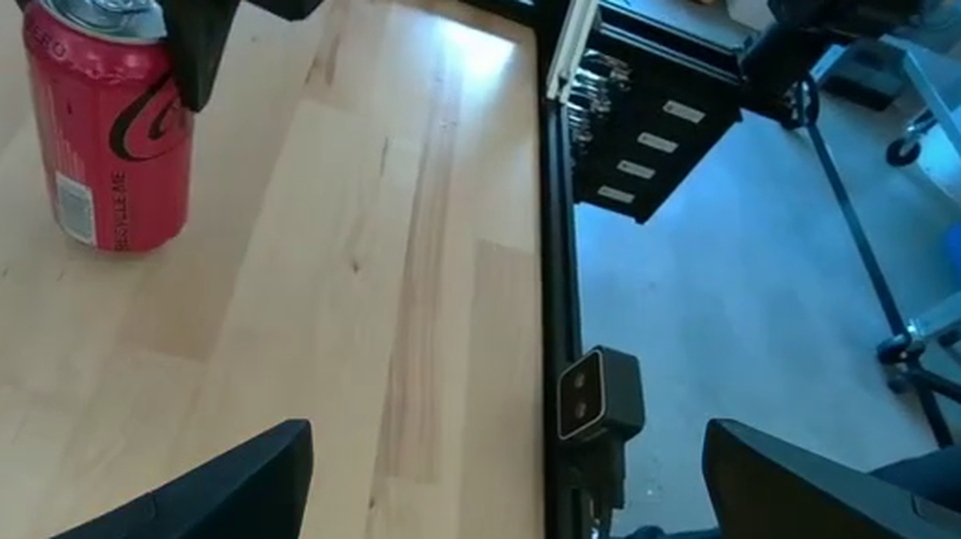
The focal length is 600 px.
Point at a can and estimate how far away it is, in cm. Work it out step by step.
Location: (113, 117)
Edge pixels: (40, 133), (188, 111)
Span in the image = sqrt((188 - 40)^2 + (133 - 111)^2) = 150 px
Real span: about 6.3 cm
Depth = focal length * real span / span in the image = 600 * 6.3 / 150 = 25.2 cm
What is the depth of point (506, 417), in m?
0.352
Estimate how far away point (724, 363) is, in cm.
165.2
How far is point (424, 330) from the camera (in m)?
0.364
